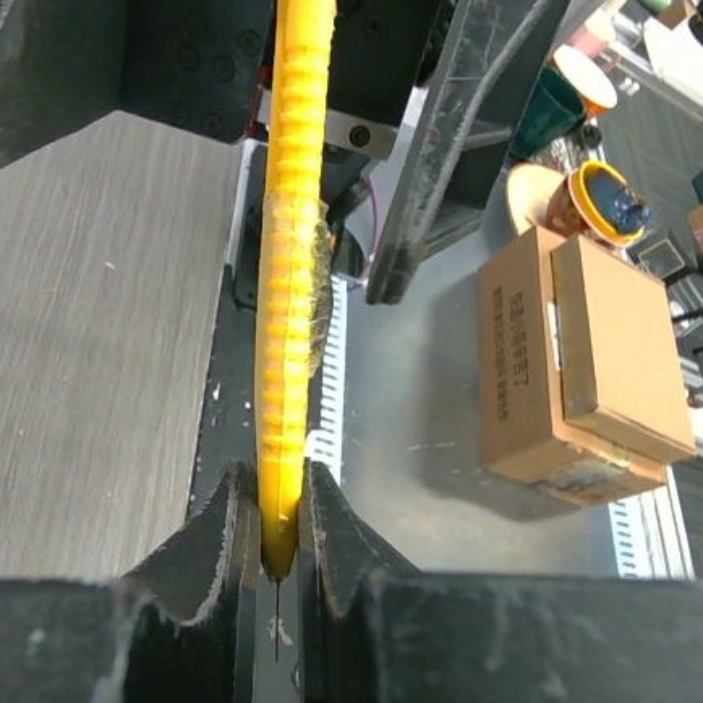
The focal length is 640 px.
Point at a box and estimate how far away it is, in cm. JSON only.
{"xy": [532, 446], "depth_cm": 56.9}
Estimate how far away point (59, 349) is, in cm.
47.9
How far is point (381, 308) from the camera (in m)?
0.651
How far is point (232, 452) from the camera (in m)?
0.511
